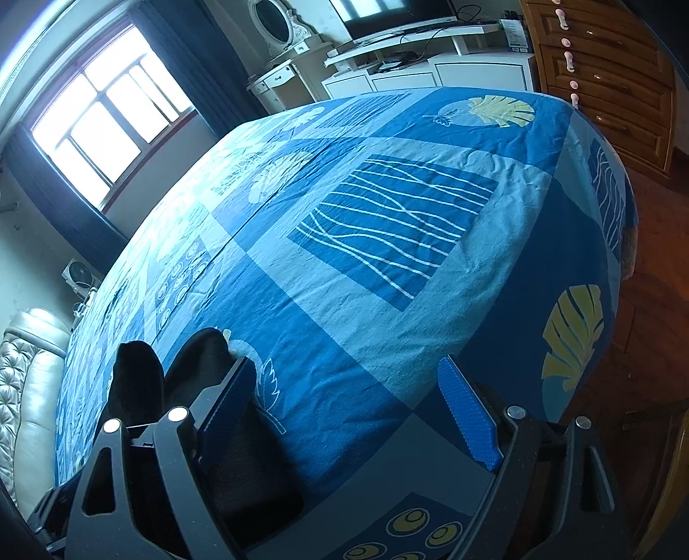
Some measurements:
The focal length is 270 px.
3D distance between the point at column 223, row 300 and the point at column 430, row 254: 8 in.
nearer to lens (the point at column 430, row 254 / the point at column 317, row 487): The point at column 317, row 487.
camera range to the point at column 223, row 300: 10 in.
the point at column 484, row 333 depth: 5 in.
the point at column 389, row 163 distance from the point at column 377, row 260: 5 in.
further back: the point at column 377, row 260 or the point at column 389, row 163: The point at column 389, row 163.
